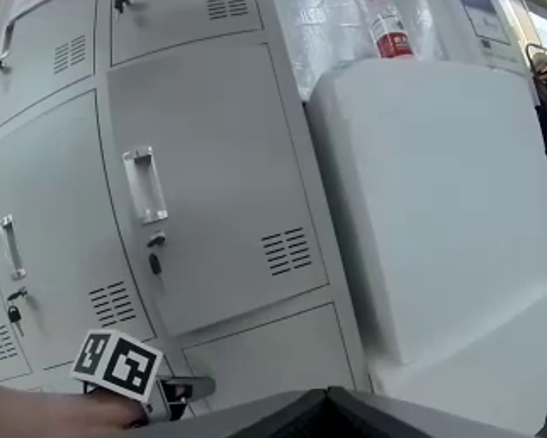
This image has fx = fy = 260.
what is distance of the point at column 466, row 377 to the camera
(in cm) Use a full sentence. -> The point at column 466, row 377 is at a depth of 32.9 cm.
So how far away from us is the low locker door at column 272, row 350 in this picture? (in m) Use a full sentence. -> In camera coordinates, the low locker door at column 272, row 350 has a depth of 0.388 m.
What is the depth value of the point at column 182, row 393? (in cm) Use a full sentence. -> In this image, the depth of the point at column 182, row 393 is roughly 29.7 cm.
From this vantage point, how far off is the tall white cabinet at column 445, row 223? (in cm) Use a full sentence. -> The depth of the tall white cabinet at column 445, row 223 is 35.5 cm.
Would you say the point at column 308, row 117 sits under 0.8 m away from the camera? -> yes
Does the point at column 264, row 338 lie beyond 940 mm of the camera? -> no
